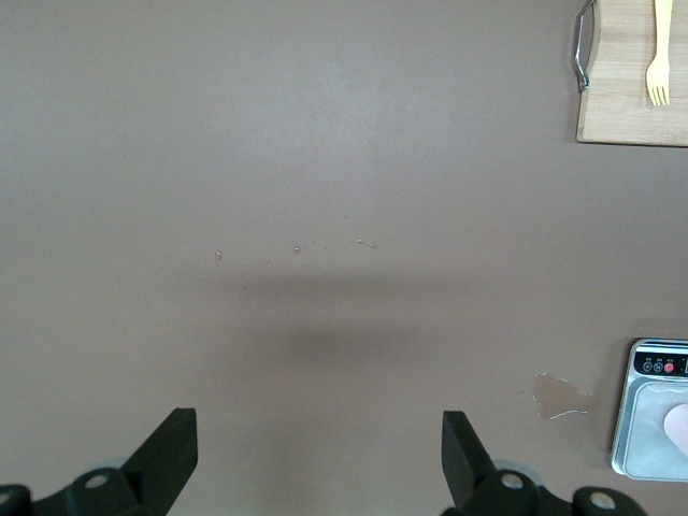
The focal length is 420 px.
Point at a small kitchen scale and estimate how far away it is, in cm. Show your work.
Location: (650, 440)
Edge pixels: (649, 339), (649, 479)
Size in pixels = 479 - 339 = 140 px
Actual size ≈ 19.8 cm
Depth = focal length · actual size / size in pixels = 420 · 19.8 / 140 = 59.4 cm
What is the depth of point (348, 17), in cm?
49.3
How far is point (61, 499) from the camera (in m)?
0.10
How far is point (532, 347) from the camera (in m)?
0.57
